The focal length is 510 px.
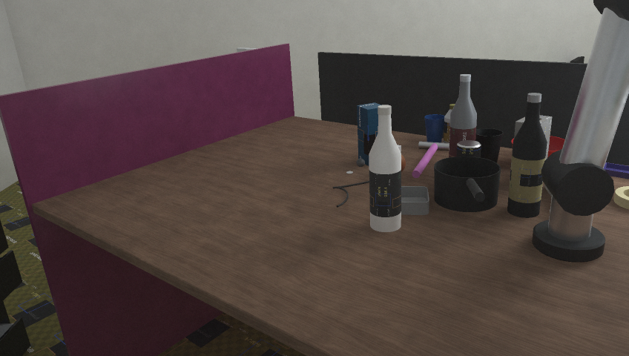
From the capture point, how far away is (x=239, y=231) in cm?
127.5

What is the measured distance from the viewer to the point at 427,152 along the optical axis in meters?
1.683

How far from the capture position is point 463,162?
1.422 metres

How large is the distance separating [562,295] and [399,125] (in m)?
1.418

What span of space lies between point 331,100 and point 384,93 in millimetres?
310

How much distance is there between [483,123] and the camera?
202.8 centimetres

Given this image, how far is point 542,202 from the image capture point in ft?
4.364

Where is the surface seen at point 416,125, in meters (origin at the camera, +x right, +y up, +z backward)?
(0.450, 0.231, -2.229)

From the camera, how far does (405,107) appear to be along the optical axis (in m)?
2.235

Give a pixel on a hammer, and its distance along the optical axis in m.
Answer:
[428, 156], 1.653 m

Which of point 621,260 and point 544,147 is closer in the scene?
point 621,260

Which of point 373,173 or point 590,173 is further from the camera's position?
point 373,173

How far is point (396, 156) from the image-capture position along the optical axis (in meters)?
1.162

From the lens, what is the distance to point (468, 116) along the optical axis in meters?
1.460

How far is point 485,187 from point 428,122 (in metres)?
0.595

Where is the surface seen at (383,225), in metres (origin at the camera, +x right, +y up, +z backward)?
(0.167, -0.113, -1.217)

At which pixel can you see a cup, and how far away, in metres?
(434, 127), 1.823 metres

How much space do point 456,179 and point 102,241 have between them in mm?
907

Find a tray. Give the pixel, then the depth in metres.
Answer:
(415,196), 1.400 metres

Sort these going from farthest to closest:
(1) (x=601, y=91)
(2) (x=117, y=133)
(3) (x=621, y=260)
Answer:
1. (2) (x=117, y=133)
2. (3) (x=621, y=260)
3. (1) (x=601, y=91)

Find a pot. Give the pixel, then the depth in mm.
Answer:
[458, 188], 1284 mm
